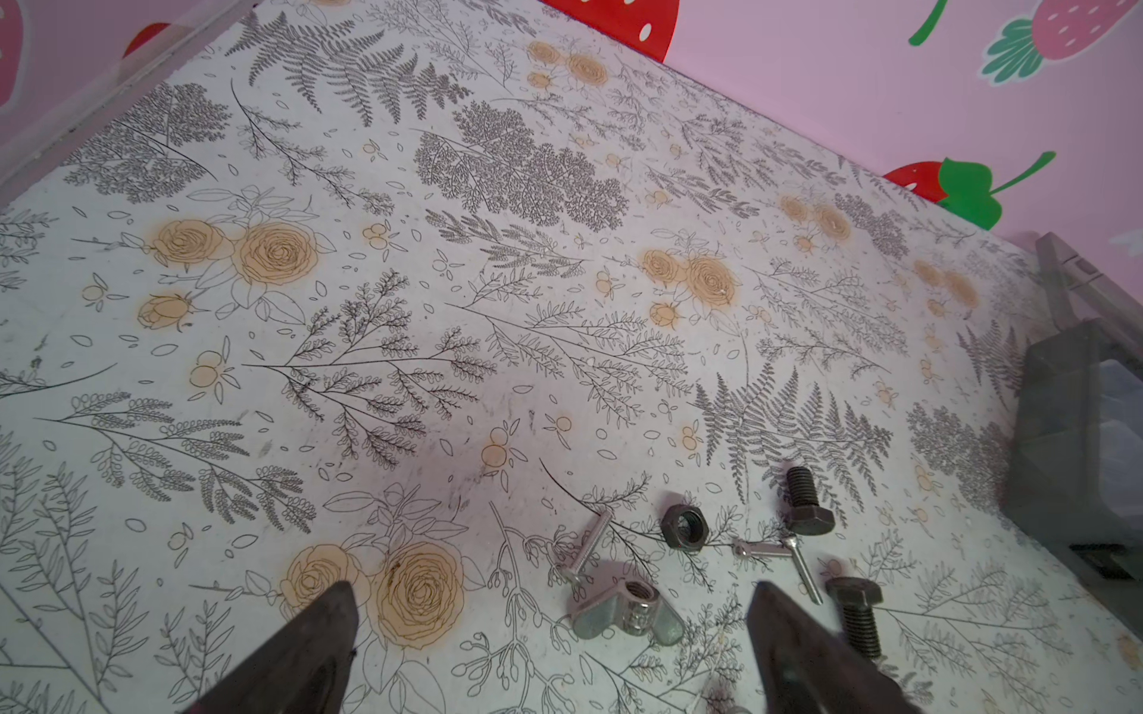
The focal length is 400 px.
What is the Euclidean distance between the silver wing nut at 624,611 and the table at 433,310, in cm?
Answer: 17.6 centimeters.
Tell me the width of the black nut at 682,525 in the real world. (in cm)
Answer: 2.5 centimeters.
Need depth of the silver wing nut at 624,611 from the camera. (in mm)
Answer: 181 millimeters.
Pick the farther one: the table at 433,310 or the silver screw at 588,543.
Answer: The table.
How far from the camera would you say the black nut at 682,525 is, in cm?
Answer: 21.4 centimeters.
